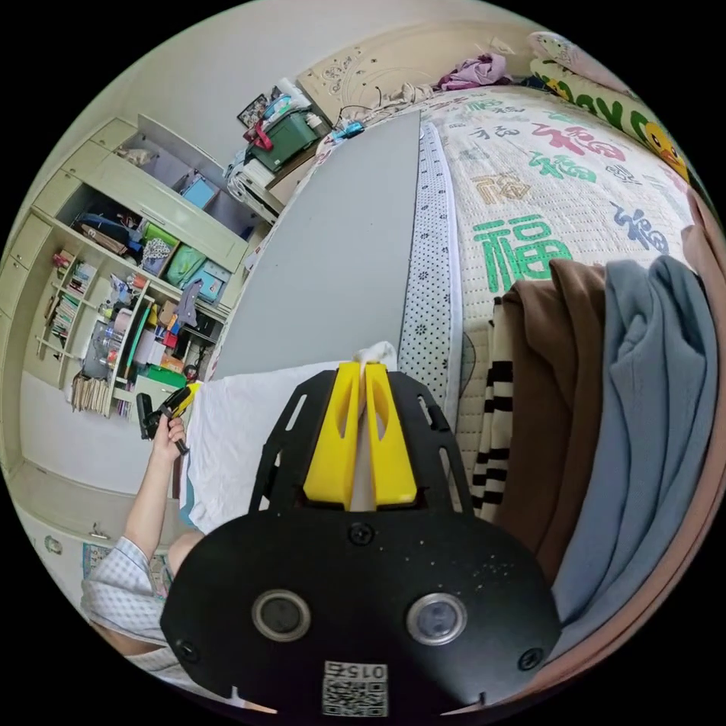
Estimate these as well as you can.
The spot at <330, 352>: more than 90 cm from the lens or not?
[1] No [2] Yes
1
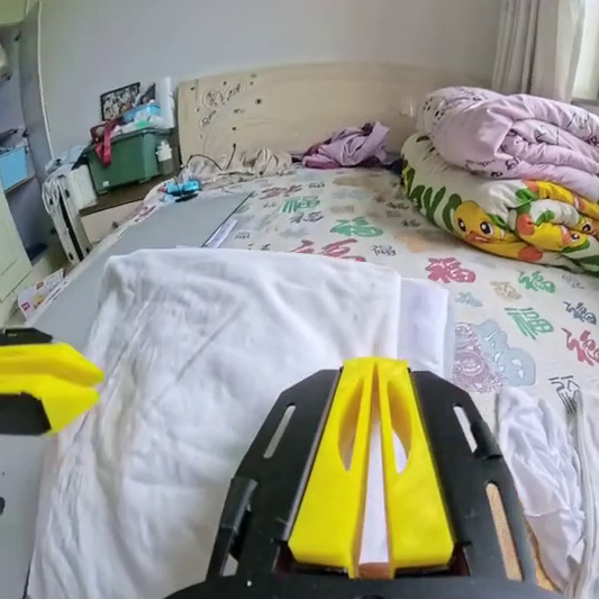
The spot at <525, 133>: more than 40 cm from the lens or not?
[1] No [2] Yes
2
